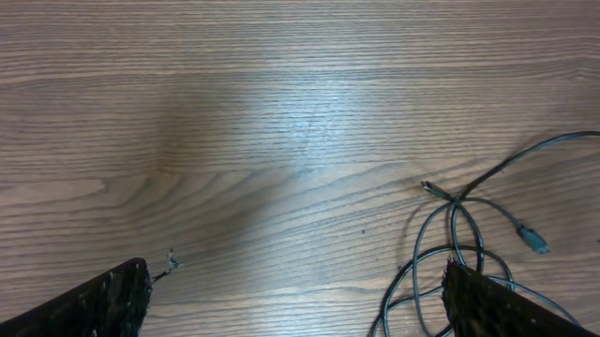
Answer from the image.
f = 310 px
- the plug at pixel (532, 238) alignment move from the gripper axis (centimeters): 25 right; 14 down
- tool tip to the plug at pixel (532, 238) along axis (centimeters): 19
